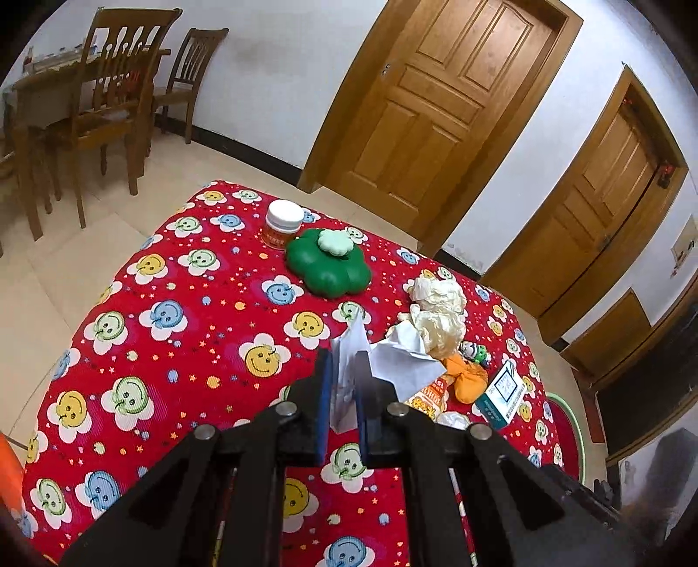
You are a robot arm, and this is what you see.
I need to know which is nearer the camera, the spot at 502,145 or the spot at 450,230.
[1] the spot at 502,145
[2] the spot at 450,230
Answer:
1
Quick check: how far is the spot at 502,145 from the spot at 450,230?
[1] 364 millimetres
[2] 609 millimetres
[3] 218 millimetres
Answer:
2
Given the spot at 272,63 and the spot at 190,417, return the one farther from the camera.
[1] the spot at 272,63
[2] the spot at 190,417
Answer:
1
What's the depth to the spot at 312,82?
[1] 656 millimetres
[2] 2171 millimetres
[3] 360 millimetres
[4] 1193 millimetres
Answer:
4
